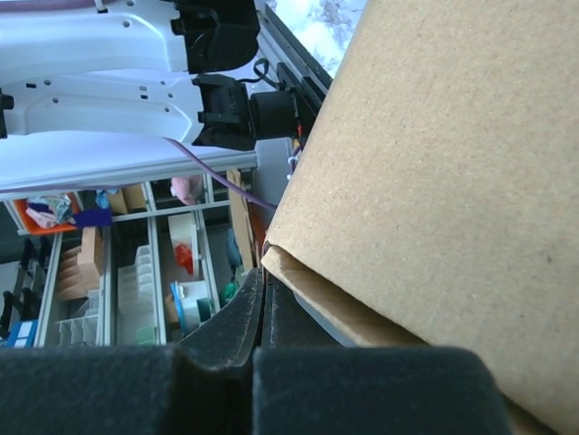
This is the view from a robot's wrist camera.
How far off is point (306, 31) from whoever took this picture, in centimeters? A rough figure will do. 48cm.
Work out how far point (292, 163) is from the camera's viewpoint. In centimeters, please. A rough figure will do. 62cm.
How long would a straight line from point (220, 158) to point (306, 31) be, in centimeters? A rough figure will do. 40cm.
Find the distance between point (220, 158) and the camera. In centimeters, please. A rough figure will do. 82cm.
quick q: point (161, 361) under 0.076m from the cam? Yes.
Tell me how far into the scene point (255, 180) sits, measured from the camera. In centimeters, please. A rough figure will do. 96cm.
